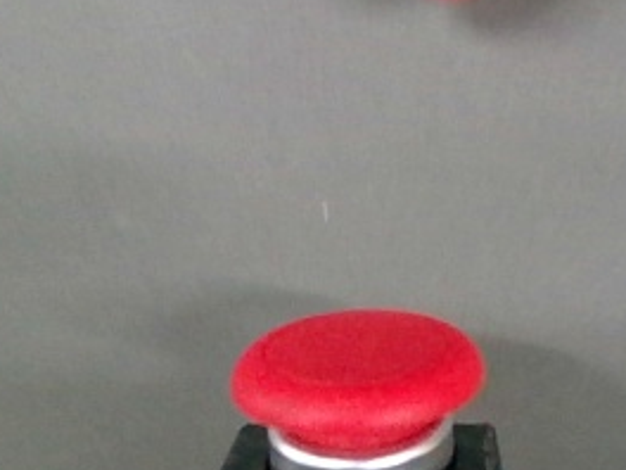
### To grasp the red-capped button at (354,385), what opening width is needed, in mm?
37mm

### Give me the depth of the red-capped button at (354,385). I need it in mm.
132mm

